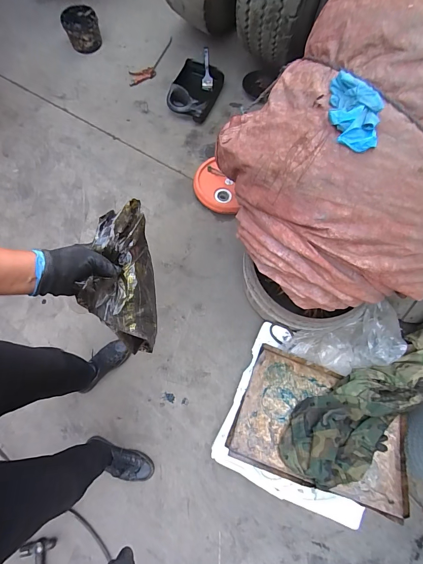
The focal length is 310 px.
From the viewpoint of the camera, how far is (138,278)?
55.7cm

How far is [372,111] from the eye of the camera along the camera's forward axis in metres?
0.595

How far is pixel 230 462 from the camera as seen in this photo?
1.060 meters

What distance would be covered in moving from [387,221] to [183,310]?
0.839 m

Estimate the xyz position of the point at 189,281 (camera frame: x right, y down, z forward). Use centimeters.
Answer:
(-9.2, -0.3, 133.5)

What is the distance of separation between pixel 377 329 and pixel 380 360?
0.107m

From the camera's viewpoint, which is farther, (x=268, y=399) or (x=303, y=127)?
(x=268, y=399)

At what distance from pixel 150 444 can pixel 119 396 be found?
21.0cm

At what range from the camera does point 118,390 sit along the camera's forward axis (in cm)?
119.5

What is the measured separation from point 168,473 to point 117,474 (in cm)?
18.5

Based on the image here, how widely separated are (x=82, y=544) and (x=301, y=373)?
3.139 feet

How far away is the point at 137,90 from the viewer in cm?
159.3

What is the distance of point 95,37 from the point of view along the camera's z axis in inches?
63.30

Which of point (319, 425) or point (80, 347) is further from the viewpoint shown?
point (80, 347)

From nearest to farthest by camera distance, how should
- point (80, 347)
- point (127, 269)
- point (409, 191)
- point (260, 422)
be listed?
point (127, 269) < point (409, 191) < point (260, 422) < point (80, 347)

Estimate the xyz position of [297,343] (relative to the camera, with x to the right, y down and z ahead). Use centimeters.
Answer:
(31.3, 22.2, 113.3)

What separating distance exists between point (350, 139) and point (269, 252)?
0.310 meters

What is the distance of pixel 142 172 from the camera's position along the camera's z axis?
149.2 cm

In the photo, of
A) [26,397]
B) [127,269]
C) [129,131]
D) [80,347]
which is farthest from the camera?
[129,131]

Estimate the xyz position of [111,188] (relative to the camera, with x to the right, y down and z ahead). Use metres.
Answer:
(-0.471, -0.440, 1.472)

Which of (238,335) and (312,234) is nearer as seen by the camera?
(312,234)

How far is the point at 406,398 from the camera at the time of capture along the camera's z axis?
3.346 ft

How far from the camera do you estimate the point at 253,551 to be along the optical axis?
1.048 metres
